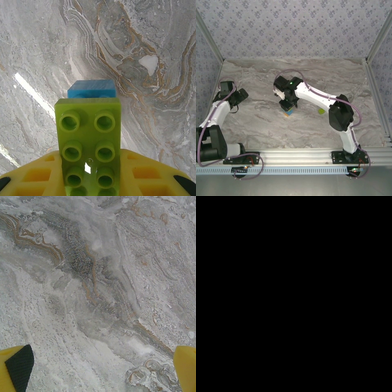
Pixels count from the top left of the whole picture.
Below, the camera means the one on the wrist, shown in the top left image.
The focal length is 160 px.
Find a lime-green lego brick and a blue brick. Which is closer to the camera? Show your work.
Lime-green lego brick: at (88, 138), depth ≈ 8.0 cm
Blue brick: at (92, 89), depth ≈ 11.0 cm
Depths: 8.0 < 11.0
Closer: lime-green lego brick
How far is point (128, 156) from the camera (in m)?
0.081
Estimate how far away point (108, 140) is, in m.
0.080
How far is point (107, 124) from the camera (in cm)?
7.8
